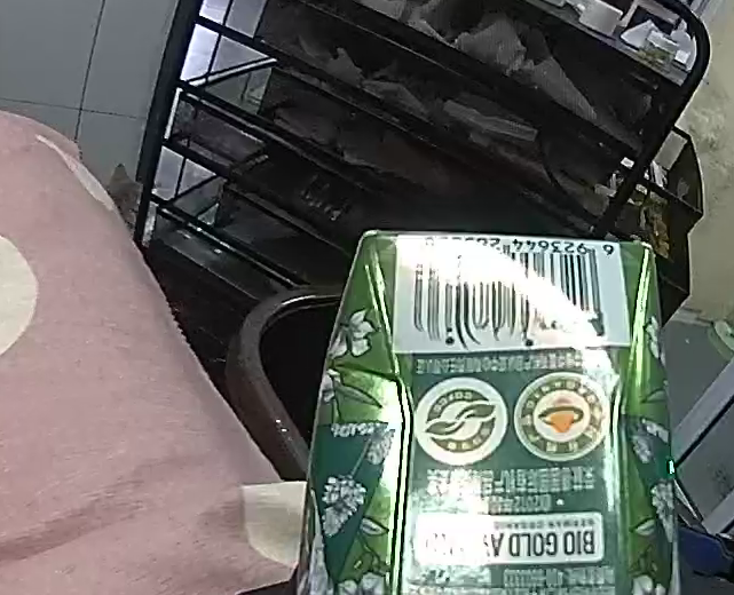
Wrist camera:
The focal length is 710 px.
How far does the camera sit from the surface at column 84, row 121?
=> ~49.1 inches
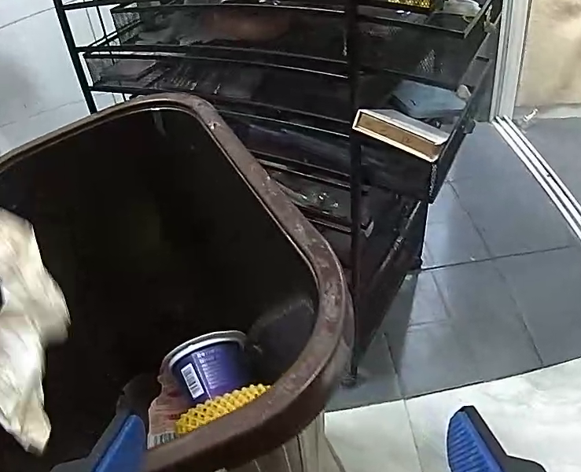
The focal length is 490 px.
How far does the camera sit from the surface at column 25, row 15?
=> ~41.5 inches
